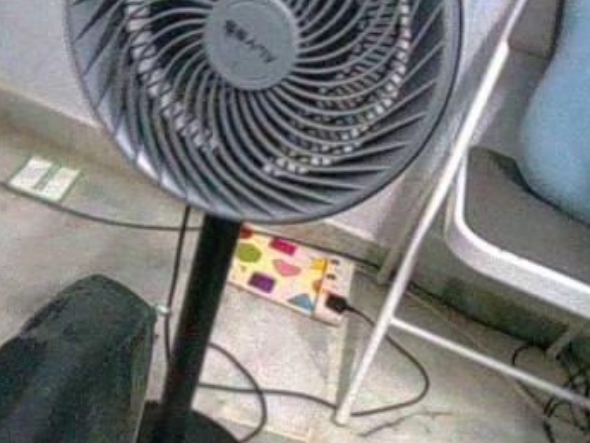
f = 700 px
> In three-dimensional space, how far apart are the surface at (493,129) and the surface at (258,60), in centimetres? Return JSON.
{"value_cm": 77.2}
> How do the surface at (506,7) and the surface at (242,131) compare, which is closer to the camera? Return JSON.
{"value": "surface at (242,131)"}
> How much further from the lens than the surface at (258,60) is the surface at (493,129), in centimetres? Return JSON.
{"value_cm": 68.8}
> What is the depth value of the surface at (299,12), in centimetres? Return JSON.
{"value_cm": 45.6}
> Estimate the camera's range to the surface at (227,88). Report lengths in centimetres. Return JSON.
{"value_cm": 48.3}
> How far back from the lens is the surface at (515,404), in centimetres? Return JSON.
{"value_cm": 118.9}
